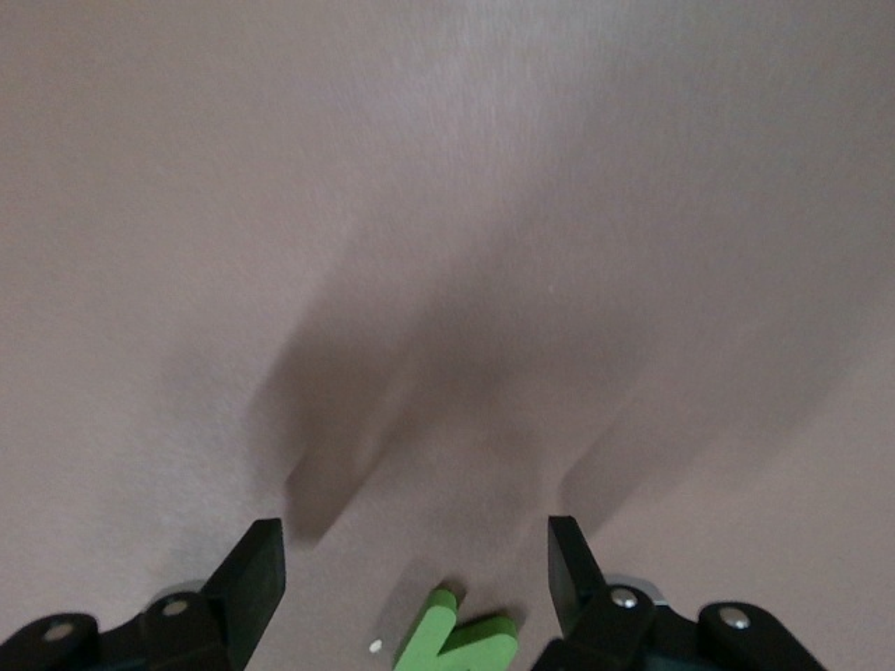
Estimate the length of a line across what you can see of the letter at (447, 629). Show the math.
Actual size ≈ 3.2 cm
Edge pixels: (411, 629), (516, 629)
Apparent size = 516 - 411 = 105 px
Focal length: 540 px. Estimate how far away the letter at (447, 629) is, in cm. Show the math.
Depth = focal length × actual size / apparent size = 540 × 3.2 / 105 = 16.5 cm
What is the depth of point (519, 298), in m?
0.147
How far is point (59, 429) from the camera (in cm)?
15.6
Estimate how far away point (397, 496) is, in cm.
15.9
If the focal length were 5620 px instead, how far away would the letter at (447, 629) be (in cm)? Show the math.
Depth = focal length × actual size / apparent size = 5620 × 3.2 / 105 = 171.3 cm
